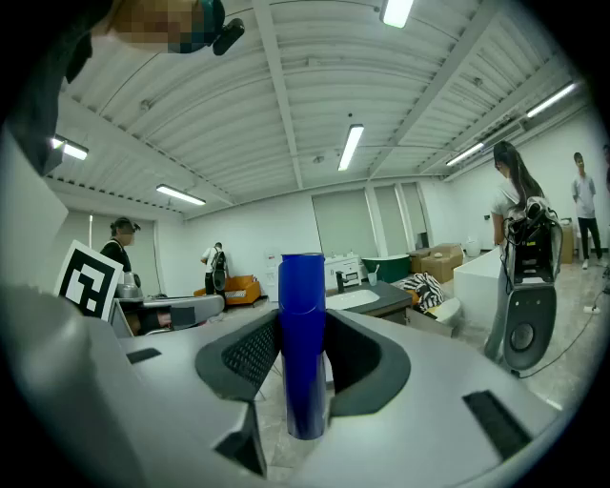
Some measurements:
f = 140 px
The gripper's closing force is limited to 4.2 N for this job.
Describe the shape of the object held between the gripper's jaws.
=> It is a tall, upright cylinder.
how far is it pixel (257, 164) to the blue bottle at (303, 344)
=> roughly 289 centimetres
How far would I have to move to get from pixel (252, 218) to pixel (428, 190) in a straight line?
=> Roughly 528 centimetres.
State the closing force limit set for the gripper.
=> The closing force limit is 4.2 N.
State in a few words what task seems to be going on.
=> Gripping and holding a blue cylinder
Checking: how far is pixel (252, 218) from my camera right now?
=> Maybe 374 centimetres.
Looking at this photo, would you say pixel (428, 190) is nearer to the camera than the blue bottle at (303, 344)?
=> Nope
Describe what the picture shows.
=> A fisheye view shows a gripper with dark jaws holding a blue cylindrical object in a white-walled room with several people, tables, cardboard boxes and ceiling lights.
